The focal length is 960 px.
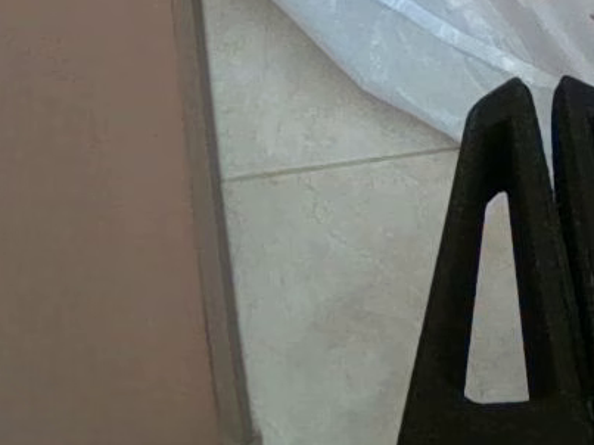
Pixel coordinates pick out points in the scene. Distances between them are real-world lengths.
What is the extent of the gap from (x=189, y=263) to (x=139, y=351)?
92 millimetres

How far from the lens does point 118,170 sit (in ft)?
1.74

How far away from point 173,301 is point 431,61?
0.736ft

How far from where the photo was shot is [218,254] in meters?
0.65

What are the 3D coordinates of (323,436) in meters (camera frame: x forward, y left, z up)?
(0.674, -0.020, -0.145)

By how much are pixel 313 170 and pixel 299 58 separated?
0.08 meters

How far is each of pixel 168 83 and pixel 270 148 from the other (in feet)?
0.34

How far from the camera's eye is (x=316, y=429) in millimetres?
675

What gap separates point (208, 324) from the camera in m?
0.63

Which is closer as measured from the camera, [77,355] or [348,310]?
[77,355]

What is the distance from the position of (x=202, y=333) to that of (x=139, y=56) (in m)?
0.17

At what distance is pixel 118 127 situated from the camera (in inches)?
21.10

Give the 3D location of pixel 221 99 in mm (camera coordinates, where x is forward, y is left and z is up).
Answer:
(702, 51, 88)

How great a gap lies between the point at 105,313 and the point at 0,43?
0.462 feet

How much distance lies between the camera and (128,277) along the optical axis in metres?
0.53

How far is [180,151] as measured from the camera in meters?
0.62

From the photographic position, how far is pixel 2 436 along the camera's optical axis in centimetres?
40.8

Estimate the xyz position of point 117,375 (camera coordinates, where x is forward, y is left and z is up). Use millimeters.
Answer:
(503, 85, -74)

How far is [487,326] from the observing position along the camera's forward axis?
657mm
